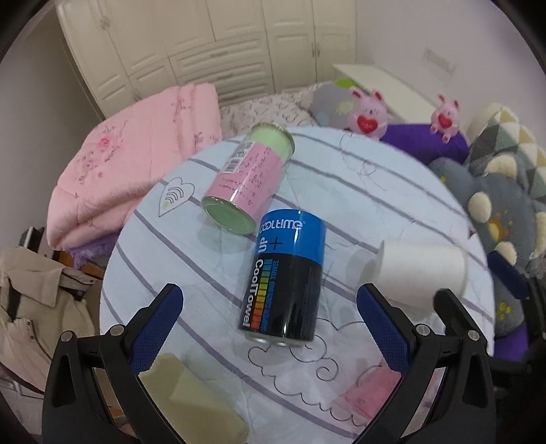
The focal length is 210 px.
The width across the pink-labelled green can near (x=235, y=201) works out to 0.064 m.
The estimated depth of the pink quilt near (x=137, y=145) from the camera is 0.711 m.
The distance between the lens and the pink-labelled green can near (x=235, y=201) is 0.197 m.
